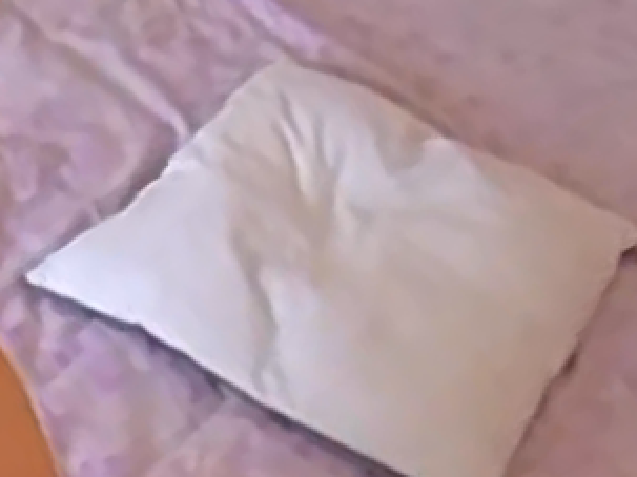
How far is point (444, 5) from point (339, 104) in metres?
0.422

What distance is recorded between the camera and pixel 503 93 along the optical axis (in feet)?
5.230

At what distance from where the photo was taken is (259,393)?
1116mm

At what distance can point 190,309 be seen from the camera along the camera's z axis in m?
1.139

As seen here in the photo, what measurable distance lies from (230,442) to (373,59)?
587 millimetres

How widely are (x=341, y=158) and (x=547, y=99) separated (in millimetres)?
384

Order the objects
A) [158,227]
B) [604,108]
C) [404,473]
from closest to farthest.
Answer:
1. [404,473]
2. [158,227]
3. [604,108]

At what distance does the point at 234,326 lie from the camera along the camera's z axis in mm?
1134

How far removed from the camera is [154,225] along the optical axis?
1188 mm

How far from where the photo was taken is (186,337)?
1.132 meters

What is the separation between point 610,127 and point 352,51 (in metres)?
0.274

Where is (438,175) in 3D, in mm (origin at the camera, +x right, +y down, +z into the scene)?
(100, -53, 1278)

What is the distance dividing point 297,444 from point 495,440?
0.141 metres

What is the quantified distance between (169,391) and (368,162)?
276 mm

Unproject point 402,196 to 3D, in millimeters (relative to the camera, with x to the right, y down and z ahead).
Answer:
(68, -34, 1249)

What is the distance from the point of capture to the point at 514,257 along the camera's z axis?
3.884 ft

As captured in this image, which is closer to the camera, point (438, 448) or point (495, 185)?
point (438, 448)

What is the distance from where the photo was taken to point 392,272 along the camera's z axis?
1.180m

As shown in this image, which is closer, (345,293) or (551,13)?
(345,293)

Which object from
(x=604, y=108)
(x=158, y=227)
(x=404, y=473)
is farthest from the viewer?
(x=604, y=108)

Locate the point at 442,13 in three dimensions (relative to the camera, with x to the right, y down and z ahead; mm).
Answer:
(137, -248, 1686)

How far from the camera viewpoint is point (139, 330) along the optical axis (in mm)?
1138

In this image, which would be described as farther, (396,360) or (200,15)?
(200,15)
